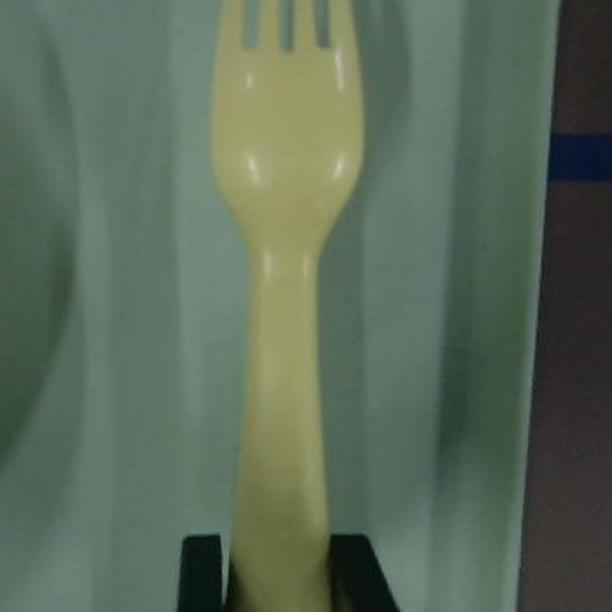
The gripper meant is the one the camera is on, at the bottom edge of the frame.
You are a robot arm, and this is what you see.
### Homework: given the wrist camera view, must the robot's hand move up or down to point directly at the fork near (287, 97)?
Camera frame says up.

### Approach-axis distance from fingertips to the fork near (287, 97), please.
Looks like 0.9 cm.

